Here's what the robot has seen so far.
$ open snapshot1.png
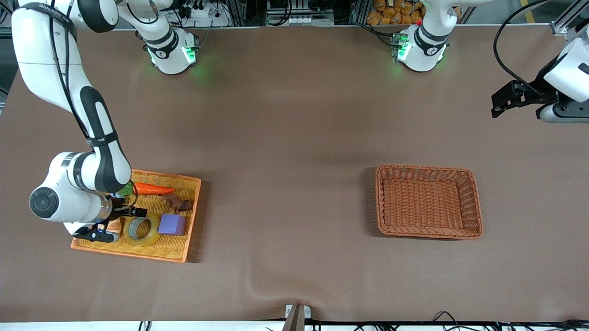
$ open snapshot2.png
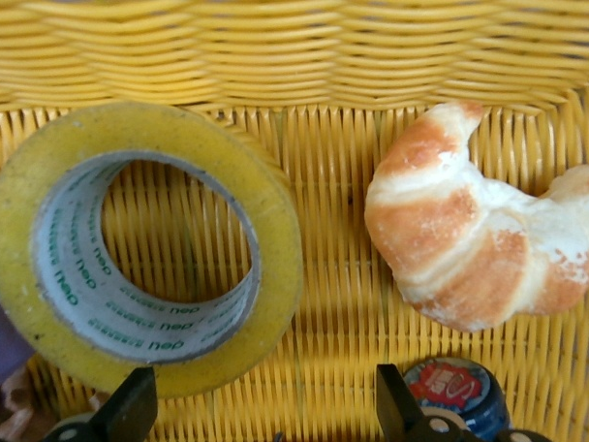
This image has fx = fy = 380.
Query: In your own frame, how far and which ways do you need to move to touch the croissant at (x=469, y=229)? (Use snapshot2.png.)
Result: Looks like 74 mm to the right, 65 mm up and 23 mm back.
